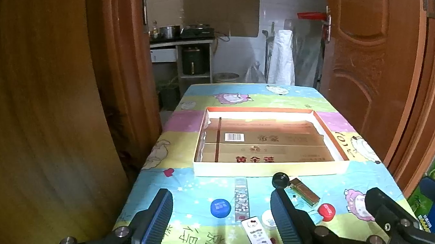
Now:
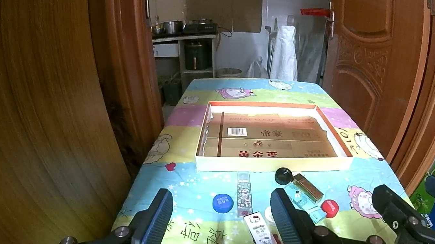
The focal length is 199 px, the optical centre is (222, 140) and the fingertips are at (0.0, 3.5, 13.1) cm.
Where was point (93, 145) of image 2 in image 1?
[91, 150]
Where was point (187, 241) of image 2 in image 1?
out of view
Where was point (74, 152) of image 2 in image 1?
[73, 156]
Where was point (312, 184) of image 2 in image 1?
[308, 189]
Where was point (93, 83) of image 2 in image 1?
[90, 88]
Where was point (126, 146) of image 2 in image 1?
[124, 151]
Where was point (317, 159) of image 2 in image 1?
[314, 163]
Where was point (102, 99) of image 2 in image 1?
[100, 104]
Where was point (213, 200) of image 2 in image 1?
[210, 205]
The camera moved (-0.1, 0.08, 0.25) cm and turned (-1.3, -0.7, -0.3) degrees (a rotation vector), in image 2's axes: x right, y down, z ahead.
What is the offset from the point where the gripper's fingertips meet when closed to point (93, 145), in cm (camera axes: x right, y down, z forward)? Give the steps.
Match in image 1: (91, 150)
Lens distortion: too large to triangulate
Depth by eye ≈ 22.9 cm
Right of the camera ≈ -17.6 cm
Down from the camera ≈ 0.6 cm
From the fingertips = (right, down, depth) - fingertips = (-17.6, 0.6, 22.9) - (0.0, 3.5, 13.1) = (-17.6, -2.9, 9.8) cm
Between the fingers? no
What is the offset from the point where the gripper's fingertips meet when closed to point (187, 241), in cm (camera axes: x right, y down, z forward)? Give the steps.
Match in image 1: out of view, so can't triangulate
Depth by eye ≈ 23.4 cm
Right of the camera ≈ -4.7 cm
Down from the camera ≈ 13.3 cm
From the fingertips = (right, down, depth) - fingertips = (-4.7, 13.3, 23.4) - (0.0, 3.5, 13.1) = (-4.7, 9.8, 10.3) cm
Between the fingers? no
